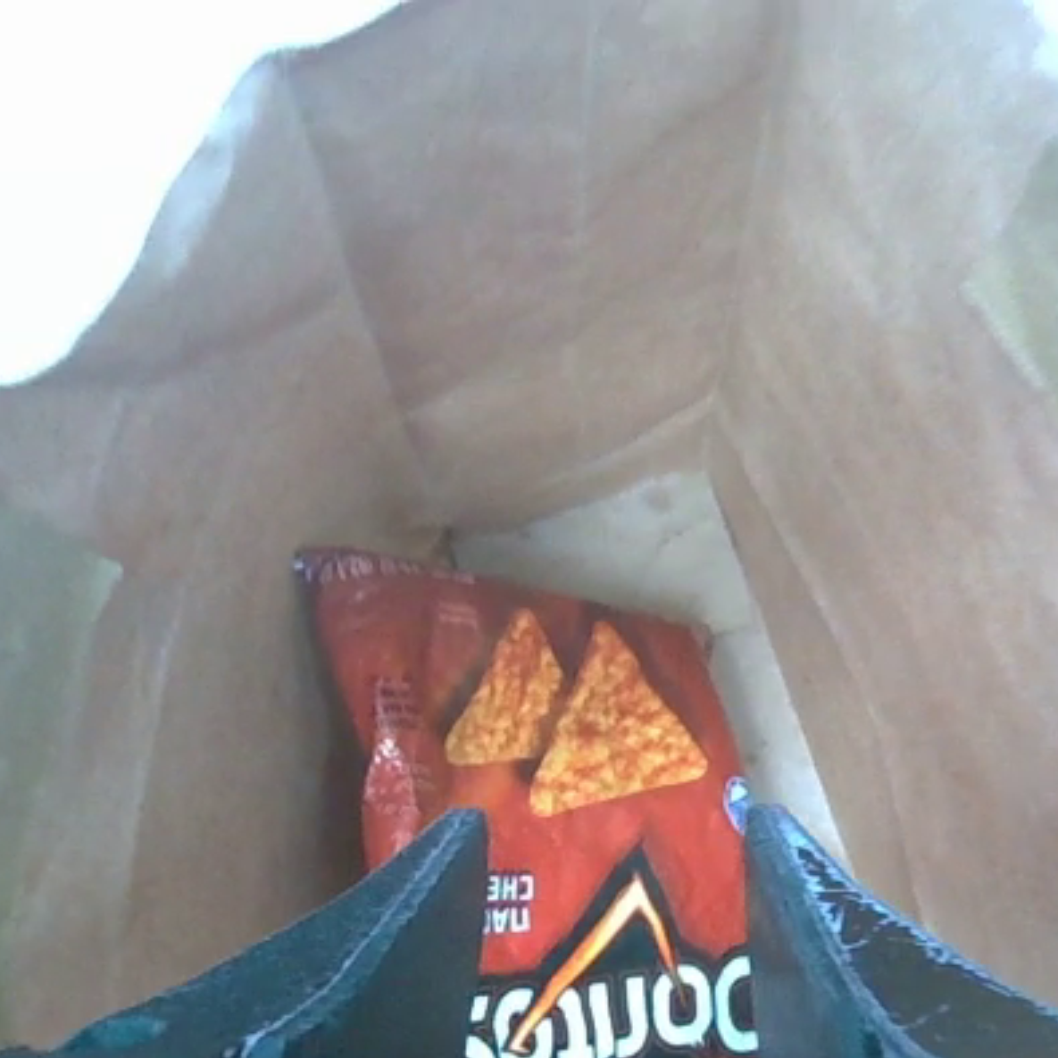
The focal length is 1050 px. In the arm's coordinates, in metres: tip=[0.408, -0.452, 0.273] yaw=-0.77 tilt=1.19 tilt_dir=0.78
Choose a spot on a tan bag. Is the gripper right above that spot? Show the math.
Tan bag: pixel (494, 261)
Spot straight below the gripper: (604, 935)
Error right in the image ≈ -0.031 m
Error up in the image ≈ 0.150 m
Image right, in the arm's axes = (cos(yaw), sin(yaw)) = (cos(-0.77), sin(-0.77)) = (0.718, -0.696)
Image up, in the arm's axes = (-sin(yaw), cos(yaw)) = (0.696, 0.718)
Move = error right × image right + error up × image up = -0.031 × (0.718, -0.696) + 0.150 × (0.696, 0.718) = (0.082, 0.129) m
Goal = tip + move = (0.408, -0.452) + (0.082, 0.129) = (0.490, -0.323) m
Distance to move = √(0.082² + 0.129²) = 0.153 m
Lined up (within 0.02 m)? 0.153 ≥ 0.02, so no
